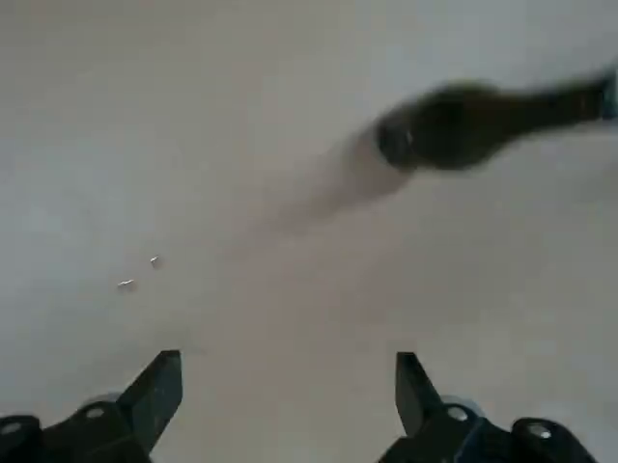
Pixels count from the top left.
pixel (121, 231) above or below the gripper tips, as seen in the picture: above
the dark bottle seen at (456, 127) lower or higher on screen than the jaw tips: higher
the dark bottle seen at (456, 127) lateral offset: 0.129 meters right
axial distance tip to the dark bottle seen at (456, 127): 0.181 meters
